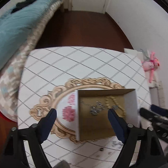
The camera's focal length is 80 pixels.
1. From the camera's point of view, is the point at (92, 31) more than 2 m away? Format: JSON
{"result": false}
